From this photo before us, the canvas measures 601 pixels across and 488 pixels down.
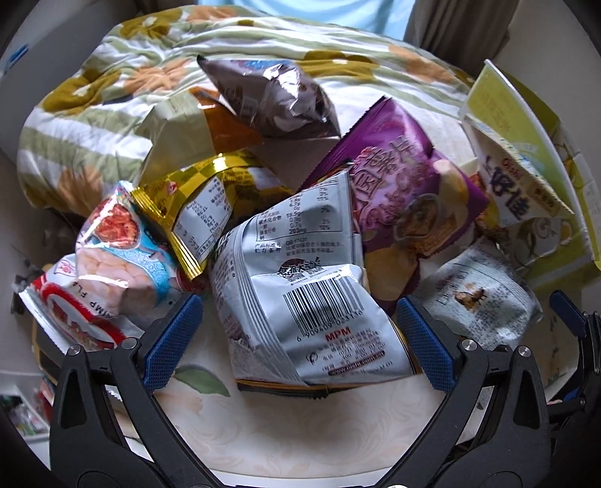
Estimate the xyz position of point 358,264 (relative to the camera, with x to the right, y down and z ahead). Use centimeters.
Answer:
(2.7, 1.6, 10.5)

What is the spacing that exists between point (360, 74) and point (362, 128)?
1.981ft

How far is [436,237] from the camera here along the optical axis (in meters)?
0.138

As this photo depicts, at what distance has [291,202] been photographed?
0.115 meters

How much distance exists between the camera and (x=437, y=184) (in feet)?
0.392

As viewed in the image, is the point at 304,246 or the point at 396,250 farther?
the point at 396,250

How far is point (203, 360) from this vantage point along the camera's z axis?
141 mm

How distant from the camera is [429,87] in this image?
64.9 centimetres

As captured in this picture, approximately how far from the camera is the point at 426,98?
2.017 ft

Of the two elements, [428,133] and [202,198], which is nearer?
[202,198]

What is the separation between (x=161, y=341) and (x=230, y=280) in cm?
4.8

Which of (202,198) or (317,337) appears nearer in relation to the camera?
(317,337)

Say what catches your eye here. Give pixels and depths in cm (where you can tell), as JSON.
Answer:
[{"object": "gold foil packet", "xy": [195, 210], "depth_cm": 12.8}, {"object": "barcode", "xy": [312, 300], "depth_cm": 9.5}, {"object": "red-and-blue shrimp cracker bags", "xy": [113, 255], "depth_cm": 10.5}, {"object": "floral quilt", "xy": [94, 124]}]

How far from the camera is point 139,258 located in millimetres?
115

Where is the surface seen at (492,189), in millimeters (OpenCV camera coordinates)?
(159, -33, 139)

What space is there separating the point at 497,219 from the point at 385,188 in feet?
0.402

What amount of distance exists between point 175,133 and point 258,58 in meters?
0.670

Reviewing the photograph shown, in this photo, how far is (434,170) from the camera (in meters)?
0.119
